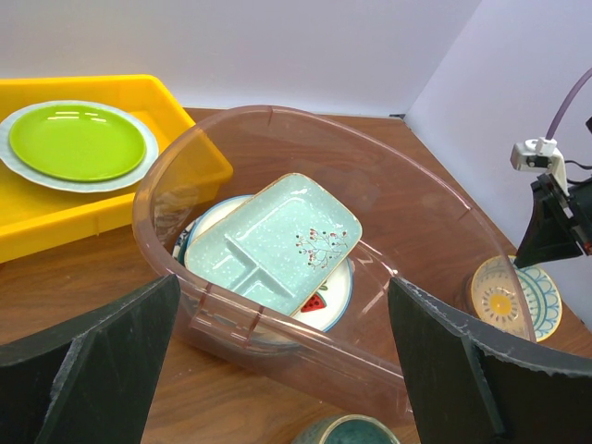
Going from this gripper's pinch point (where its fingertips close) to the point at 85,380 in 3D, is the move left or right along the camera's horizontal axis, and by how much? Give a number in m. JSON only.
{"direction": "left", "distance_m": 0.043}

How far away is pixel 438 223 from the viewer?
518 mm

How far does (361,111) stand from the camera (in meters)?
0.935

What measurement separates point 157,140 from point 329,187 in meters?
0.283

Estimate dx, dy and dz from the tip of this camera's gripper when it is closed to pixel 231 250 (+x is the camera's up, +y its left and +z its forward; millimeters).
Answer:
(-4, 73, 268)

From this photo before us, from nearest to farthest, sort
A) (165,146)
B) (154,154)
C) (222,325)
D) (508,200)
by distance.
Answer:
(222,325), (154,154), (165,146), (508,200)

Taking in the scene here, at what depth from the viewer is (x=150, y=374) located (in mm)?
119

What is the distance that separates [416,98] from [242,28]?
0.566 metres

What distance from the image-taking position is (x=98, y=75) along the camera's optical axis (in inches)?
22.74

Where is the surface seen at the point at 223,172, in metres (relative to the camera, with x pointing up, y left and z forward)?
(0.070, 0.105, 0.480)

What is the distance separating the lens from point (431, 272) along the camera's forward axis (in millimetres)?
548

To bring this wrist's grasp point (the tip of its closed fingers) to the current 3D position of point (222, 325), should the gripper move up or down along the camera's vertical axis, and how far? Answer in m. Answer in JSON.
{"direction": "down", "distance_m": 0.050}

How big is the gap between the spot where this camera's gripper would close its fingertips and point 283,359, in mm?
200

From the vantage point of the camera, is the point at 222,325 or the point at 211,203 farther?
the point at 211,203

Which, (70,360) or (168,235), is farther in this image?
(168,235)

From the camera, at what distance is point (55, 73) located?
0.548m

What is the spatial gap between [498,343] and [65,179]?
0.475 m

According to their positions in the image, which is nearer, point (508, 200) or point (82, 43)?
point (82, 43)

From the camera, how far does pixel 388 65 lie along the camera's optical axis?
855 millimetres

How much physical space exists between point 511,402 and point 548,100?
88.9cm

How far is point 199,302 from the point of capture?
0.265m

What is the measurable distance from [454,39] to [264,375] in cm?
90.4

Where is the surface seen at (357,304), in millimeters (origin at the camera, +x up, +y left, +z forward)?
(-113, -79, 511)

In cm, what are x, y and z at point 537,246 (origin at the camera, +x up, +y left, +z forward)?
(-2.9, -31.9, 48.2)

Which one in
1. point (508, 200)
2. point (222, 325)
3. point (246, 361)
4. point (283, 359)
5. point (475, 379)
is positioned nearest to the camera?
point (475, 379)

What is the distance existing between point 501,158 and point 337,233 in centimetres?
58.3

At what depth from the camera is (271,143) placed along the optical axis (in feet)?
1.617
